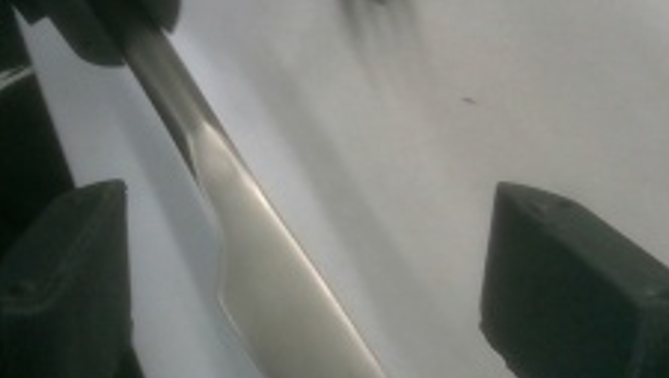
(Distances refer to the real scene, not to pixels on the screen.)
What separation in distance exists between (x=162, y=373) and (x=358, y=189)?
76mm

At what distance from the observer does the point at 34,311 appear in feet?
0.209

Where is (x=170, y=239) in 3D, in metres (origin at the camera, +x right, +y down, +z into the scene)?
(-0.049, 0.015, 0.186)

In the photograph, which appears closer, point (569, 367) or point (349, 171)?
point (569, 367)

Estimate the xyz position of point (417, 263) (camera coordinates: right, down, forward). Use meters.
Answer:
(0.022, 0.020, 0.182)

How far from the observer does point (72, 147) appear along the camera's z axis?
0.196 meters

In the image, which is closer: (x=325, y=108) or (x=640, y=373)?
(x=640, y=373)

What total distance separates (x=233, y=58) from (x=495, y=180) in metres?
0.087

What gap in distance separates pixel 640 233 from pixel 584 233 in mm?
106

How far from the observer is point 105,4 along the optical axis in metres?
0.146

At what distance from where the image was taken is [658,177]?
18.6 cm

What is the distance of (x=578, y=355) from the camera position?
0.275 ft

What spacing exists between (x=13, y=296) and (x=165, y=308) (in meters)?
0.118

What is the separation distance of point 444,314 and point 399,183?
0.038 metres

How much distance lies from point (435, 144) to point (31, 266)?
137 millimetres

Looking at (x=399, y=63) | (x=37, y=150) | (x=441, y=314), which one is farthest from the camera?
(x=37, y=150)

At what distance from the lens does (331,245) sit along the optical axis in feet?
0.604

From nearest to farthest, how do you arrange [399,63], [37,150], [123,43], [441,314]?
[123,43] < [441,314] < [399,63] < [37,150]

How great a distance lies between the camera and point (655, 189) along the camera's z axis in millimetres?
186

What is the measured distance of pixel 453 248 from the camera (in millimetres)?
183

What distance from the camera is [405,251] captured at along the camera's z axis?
0.601 ft

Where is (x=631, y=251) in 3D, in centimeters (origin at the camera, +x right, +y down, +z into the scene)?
(3.6, 0.8, 8.4)
